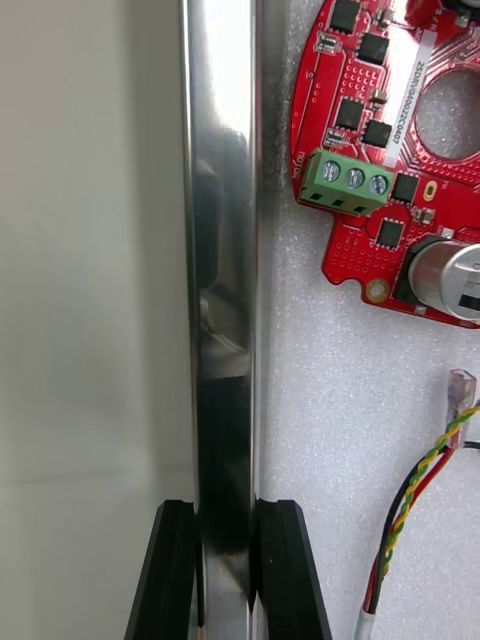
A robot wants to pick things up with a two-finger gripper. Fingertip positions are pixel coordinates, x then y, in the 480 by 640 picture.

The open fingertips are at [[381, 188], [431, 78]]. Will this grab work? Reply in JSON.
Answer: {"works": false, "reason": "finger_hits_object"}

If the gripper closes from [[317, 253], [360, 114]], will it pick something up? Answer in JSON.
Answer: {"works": true}

